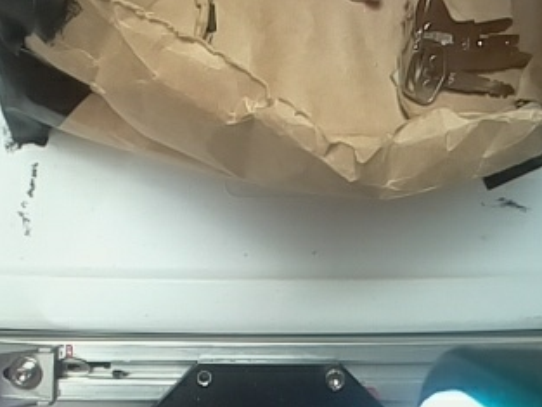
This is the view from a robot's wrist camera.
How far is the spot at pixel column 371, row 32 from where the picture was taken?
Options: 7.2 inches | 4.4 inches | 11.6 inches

11.6 inches

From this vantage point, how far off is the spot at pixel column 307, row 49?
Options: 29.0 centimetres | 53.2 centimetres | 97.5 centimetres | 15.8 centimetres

29.0 centimetres

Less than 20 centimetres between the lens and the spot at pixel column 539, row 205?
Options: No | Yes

No

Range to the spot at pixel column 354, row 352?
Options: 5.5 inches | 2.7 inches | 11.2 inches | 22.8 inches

11.2 inches

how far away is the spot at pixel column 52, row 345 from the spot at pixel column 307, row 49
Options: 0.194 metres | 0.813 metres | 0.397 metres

0.194 metres

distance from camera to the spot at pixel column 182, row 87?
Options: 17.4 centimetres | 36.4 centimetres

17.4 centimetres

